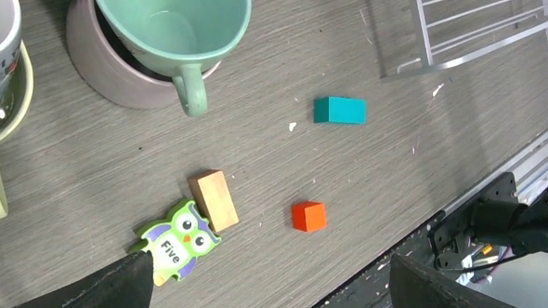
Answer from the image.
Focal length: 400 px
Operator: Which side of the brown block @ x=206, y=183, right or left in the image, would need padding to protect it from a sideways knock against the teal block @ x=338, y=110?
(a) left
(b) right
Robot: (b)
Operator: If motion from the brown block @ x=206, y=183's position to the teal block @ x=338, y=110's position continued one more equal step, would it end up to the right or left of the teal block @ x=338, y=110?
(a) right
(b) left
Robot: (a)
